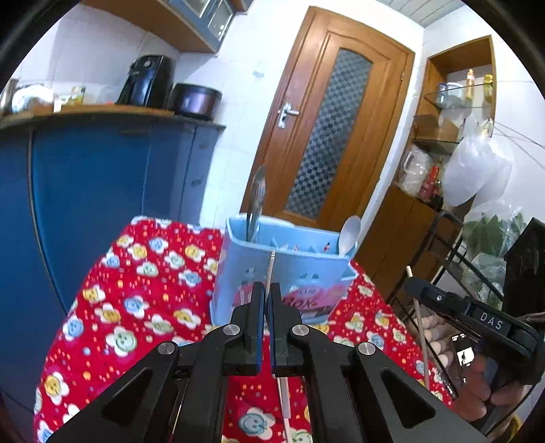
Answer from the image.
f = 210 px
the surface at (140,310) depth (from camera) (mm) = 233
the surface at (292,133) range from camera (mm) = 1254
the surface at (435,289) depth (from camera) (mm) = 136
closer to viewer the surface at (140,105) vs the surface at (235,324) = surface at (235,324)
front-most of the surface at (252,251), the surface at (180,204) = surface at (252,251)
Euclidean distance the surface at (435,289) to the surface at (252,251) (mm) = 179
